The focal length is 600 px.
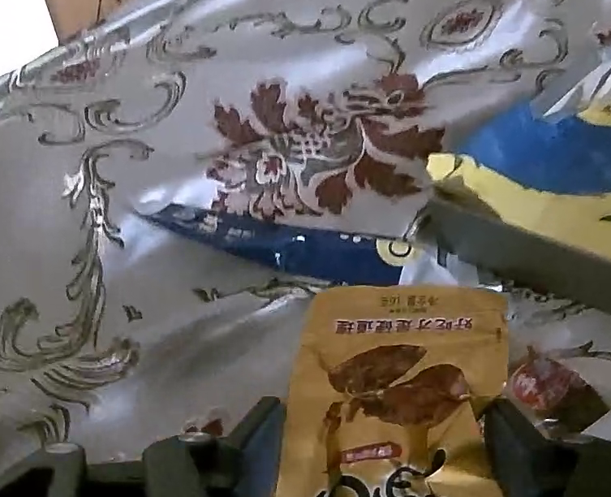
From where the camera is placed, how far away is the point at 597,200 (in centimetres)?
31.7

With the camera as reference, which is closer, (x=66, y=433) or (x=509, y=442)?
(x=509, y=442)

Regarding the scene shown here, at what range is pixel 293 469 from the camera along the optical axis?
13.2 centimetres

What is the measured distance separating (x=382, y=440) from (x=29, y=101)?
0.36m

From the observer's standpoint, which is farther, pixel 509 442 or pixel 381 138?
pixel 381 138

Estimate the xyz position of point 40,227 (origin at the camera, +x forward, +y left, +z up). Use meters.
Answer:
(0.328, 0.154, 0.013)

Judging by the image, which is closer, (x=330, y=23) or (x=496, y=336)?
(x=496, y=336)

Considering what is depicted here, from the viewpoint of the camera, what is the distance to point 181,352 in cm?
26.6

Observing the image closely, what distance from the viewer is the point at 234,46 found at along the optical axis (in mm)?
449

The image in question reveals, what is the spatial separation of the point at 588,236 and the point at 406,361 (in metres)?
0.19

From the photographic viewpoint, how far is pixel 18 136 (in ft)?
1.16

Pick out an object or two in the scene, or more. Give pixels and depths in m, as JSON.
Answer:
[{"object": "flowered bed cover", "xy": [96, 196], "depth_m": 0.329}, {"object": "blue packet", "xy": [291, 240], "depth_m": 0.301}, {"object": "gold pouch", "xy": [393, 431], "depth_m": 0.135}]

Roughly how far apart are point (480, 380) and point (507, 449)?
0.04 metres

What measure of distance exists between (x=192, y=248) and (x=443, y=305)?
0.19 metres

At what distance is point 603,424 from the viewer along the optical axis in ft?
0.64

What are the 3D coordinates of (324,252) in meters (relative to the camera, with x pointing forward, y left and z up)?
(0.296, -0.009, -0.002)

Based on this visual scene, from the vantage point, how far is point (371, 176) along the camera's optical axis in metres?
0.36

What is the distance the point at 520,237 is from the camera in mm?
265
